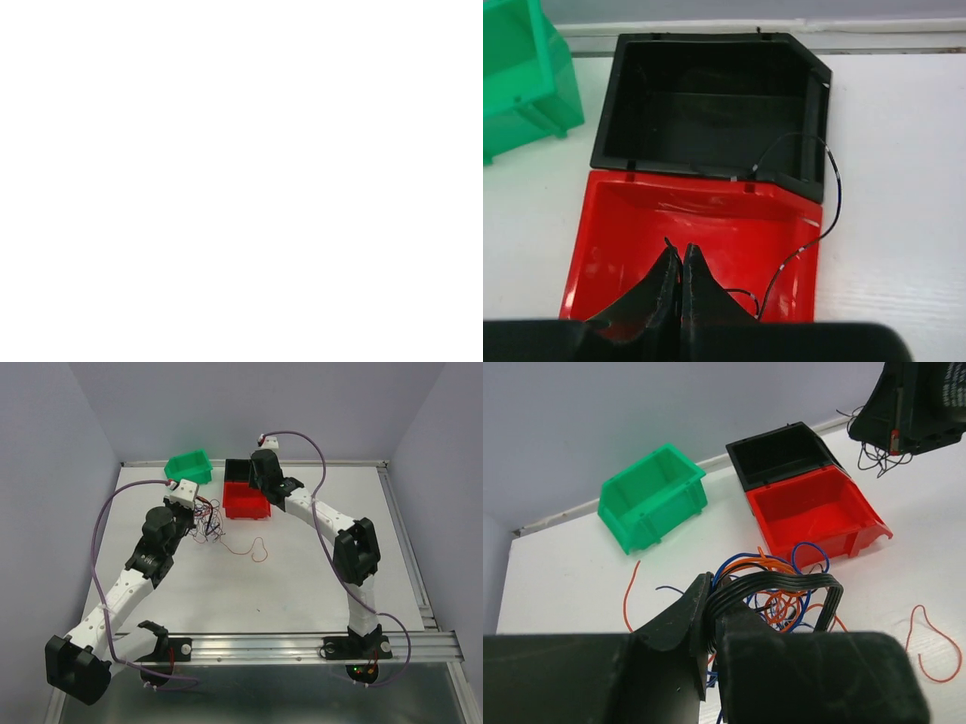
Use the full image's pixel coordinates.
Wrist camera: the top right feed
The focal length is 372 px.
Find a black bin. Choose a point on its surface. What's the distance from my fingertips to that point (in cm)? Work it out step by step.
Where the fingertips would meet: at (683, 254), depth ≈ 14.9 cm
Black bin: at (611, 101), depth ≈ 29.3 cm
Forward = object depth - fingertip depth = 29.3 - 14.9 = 14.4 cm
Right of the fingertips ≈ -6.3 cm
Down from the fingertips ≈ -10.3 cm
Total distance = √(forward² + right² + down²) = √(14.4² + (-6.3)² + (-10.3)²) = 18.8 cm
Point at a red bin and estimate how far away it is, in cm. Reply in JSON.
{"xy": [713, 227], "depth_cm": 33.1}
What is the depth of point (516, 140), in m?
0.376
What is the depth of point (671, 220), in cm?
34.0
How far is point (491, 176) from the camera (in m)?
0.390
